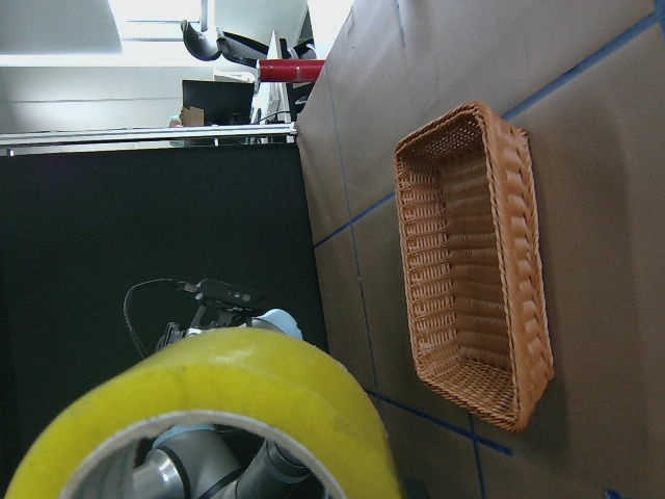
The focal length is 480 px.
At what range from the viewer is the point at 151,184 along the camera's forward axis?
4.705 feet

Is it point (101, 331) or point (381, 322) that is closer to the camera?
point (381, 322)

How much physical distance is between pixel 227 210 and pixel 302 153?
297 millimetres

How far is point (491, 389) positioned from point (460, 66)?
0.407 metres

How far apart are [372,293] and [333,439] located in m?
0.936

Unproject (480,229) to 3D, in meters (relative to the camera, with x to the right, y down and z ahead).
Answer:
(0.185, -0.024, 0.606)

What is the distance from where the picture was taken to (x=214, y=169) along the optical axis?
148.8 cm

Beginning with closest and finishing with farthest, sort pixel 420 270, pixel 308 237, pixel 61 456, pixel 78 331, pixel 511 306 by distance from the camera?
pixel 61 456
pixel 511 306
pixel 420 270
pixel 78 331
pixel 308 237

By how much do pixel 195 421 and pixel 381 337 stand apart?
3.036ft

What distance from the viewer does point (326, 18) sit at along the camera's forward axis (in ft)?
4.693

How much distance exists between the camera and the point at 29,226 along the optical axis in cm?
132.9

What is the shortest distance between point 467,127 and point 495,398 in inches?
12.22

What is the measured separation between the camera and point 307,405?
0.363ft

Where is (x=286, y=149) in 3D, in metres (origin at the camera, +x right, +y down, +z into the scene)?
(-0.154, -0.320, 1.557)

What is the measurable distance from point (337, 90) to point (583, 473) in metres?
0.904

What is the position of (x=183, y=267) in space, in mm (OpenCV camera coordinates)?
(-446, 59, 1426)

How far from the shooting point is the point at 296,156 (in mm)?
1560

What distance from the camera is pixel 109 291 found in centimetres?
136.1

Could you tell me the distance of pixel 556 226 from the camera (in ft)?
1.600

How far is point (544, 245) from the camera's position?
1.667 feet

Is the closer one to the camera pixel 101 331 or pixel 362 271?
pixel 362 271

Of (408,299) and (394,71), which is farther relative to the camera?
(394,71)

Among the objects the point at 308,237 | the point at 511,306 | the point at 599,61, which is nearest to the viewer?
the point at 599,61
